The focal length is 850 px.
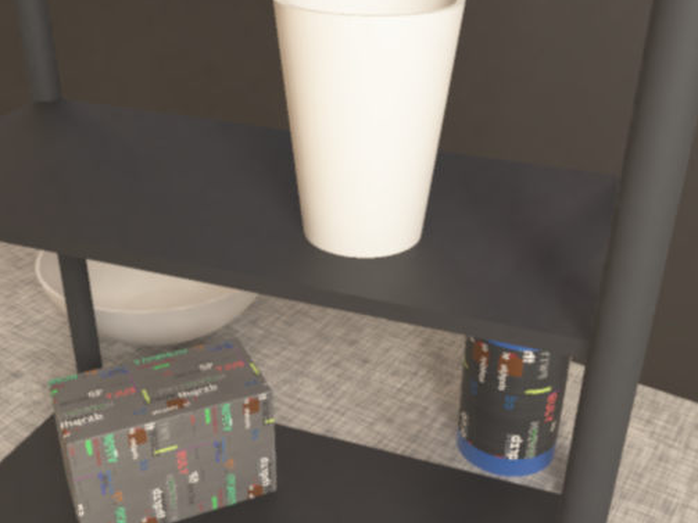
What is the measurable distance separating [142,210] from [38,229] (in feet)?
0.151

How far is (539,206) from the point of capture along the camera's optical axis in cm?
39.9

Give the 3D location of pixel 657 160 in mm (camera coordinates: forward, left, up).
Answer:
(252, -91, 30)

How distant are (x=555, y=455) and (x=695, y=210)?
0.414m

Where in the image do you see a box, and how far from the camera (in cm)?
(164, 439), 47.6 cm

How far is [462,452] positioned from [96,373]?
0.247 meters

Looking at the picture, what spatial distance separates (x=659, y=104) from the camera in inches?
9.66

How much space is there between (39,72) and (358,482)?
1.059 ft

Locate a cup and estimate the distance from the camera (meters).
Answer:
[365,104], 0.312 meters

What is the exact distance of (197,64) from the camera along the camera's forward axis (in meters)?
1.171

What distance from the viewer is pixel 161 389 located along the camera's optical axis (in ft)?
1.624

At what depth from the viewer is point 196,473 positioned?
497 millimetres

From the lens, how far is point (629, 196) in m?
0.262

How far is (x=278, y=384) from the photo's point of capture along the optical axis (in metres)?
0.645

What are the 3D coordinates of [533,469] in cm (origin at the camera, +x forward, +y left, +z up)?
(56.0, -12.2, -13.8)

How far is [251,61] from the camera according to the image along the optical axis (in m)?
1.118
